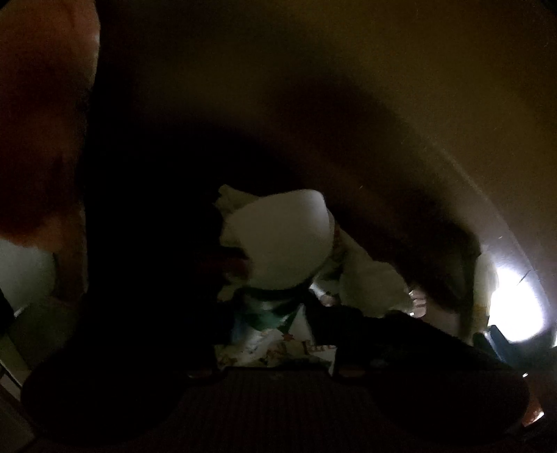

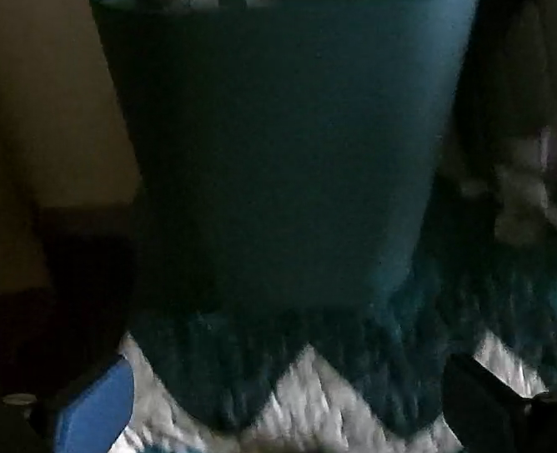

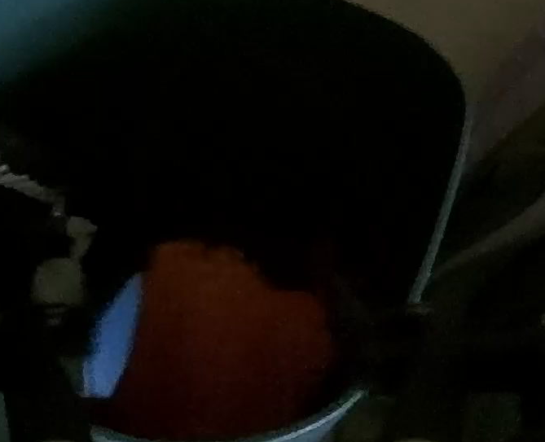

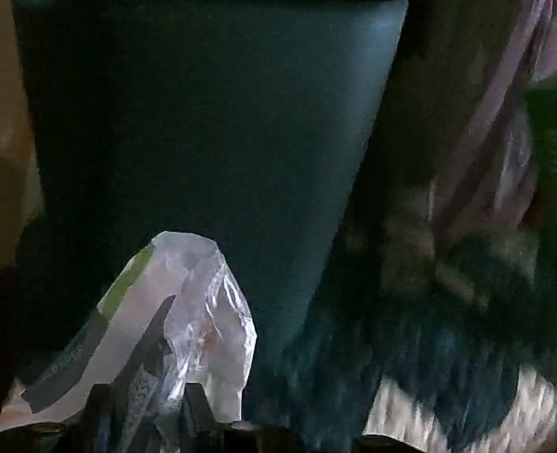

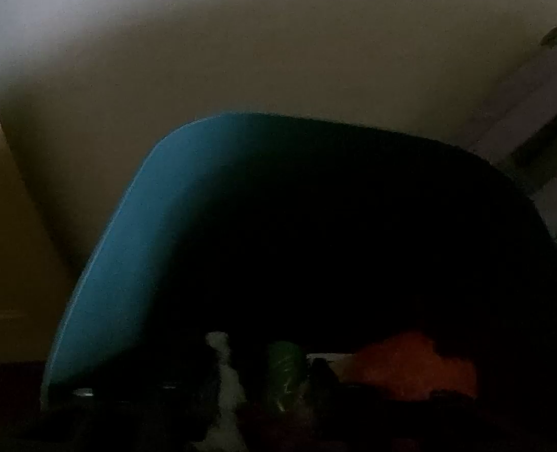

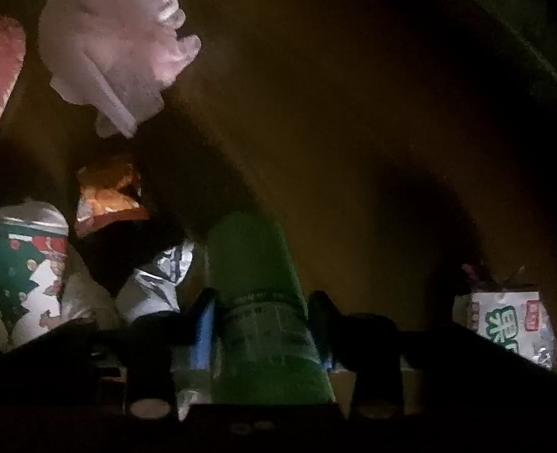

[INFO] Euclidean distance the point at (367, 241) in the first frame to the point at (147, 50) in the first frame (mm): 181
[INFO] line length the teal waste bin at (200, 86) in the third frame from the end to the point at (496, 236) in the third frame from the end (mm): 458
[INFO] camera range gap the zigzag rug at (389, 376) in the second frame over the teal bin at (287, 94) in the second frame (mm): 146
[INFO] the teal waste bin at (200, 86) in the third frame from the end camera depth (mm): 274
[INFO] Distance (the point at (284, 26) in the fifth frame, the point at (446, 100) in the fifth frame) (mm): 213
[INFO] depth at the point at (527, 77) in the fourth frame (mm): 473
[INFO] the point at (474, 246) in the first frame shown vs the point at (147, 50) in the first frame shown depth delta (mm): 35
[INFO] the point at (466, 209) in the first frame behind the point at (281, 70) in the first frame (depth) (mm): 21
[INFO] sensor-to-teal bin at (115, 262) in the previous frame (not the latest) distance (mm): 149
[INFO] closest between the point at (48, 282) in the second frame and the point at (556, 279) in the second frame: point at (556, 279) in the second frame
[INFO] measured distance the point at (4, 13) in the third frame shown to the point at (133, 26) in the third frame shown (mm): 76
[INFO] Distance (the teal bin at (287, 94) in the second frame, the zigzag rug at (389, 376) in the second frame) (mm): 247
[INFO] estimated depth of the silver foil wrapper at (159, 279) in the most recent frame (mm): 225
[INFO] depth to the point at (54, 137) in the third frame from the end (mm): 298
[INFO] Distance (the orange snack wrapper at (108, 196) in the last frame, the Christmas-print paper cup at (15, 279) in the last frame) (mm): 86
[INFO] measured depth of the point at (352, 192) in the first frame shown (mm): 142
